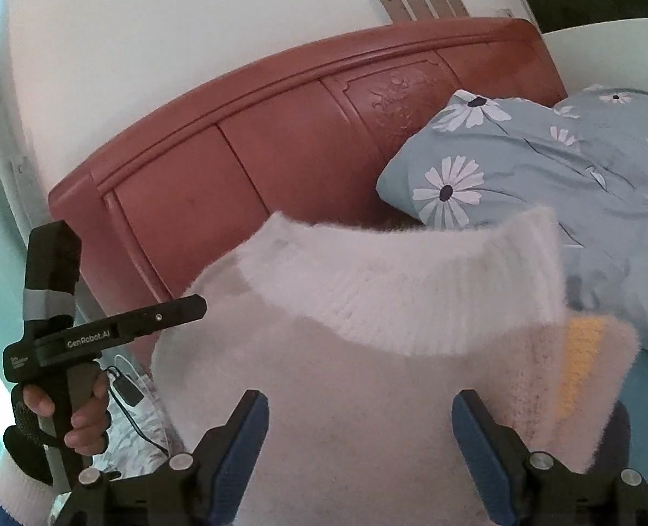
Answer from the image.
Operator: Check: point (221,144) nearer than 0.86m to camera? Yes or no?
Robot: yes
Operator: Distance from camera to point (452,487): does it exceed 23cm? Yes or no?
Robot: no
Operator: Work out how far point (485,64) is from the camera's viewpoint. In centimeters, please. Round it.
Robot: approximately 84cm
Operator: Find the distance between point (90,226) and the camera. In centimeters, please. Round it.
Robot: approximately 59cm
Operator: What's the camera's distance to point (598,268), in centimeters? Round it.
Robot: approximately 36cm
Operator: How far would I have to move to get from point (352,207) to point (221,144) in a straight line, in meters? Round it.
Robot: approximately 0.31m
